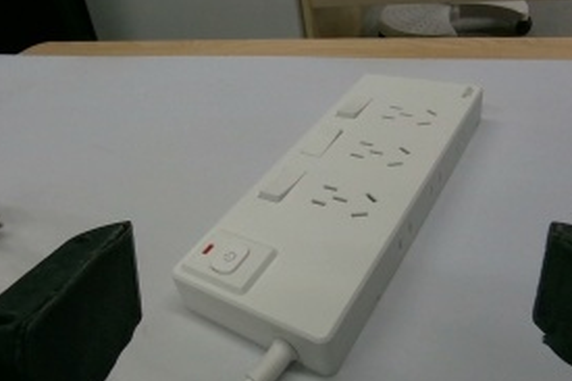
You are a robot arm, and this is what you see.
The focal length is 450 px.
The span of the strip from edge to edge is 88 mm.
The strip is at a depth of 240 mm.
